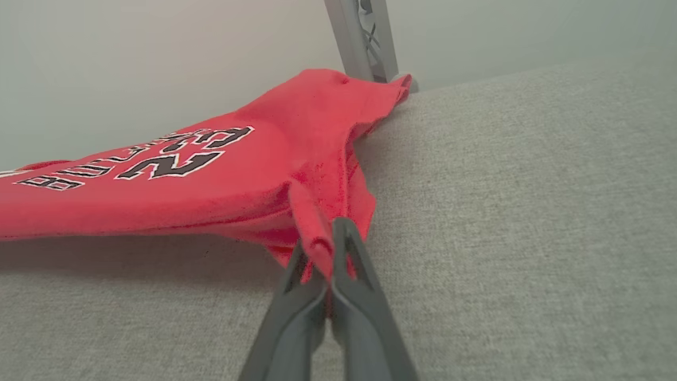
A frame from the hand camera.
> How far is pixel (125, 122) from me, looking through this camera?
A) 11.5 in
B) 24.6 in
B
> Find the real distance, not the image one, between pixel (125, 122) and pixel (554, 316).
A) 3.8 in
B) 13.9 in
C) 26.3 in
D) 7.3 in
C
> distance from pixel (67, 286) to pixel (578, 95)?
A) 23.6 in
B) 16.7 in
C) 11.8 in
C
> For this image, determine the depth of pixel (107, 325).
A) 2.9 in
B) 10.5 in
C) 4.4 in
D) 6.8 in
D
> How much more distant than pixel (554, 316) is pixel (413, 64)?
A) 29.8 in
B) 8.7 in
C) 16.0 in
C
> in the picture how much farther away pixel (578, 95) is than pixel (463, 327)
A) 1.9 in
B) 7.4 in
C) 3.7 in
C
